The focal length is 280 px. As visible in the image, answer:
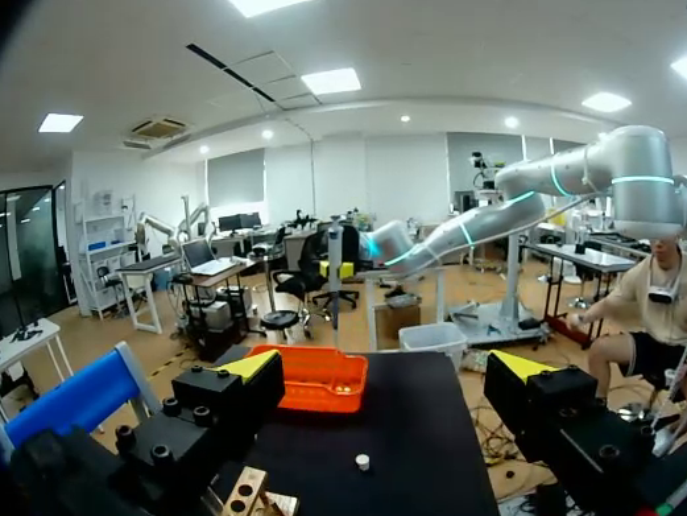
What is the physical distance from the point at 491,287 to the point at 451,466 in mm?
3509

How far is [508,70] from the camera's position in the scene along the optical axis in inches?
82.78

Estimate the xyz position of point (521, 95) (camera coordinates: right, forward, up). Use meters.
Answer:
(2.293, 2.705, 2.194)

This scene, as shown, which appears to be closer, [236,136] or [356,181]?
[236,136]

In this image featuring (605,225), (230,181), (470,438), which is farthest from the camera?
(230,181)

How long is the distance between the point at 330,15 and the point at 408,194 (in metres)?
3.895

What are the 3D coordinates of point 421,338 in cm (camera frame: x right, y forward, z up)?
(54.6, 189.4, -58.2)

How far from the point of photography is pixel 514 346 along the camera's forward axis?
189.2 cm

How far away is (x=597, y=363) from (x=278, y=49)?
10.381 ft

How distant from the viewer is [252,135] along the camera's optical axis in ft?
14.467

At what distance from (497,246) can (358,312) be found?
9.742 feet

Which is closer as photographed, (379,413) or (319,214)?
(379,413)

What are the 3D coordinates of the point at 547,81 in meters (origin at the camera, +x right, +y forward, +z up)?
(2.263, 2.083, 2.066)

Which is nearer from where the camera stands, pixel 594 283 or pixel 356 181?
pixel 594 283

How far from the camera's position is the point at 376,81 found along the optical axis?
2.796 meters

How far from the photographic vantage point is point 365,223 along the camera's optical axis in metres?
4.294

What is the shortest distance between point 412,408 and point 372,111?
13.119 feet

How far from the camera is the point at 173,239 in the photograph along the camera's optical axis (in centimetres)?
246.2

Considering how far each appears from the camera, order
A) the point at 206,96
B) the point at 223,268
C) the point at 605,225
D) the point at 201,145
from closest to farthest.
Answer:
the point at 223,268
the point at 206,96
the point at 605,225
the point at 201,145

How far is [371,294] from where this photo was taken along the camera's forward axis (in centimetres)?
192.8

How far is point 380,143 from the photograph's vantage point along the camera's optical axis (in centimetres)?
497.0

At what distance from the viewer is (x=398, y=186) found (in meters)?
5.073

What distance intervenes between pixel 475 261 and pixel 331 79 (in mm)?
3744
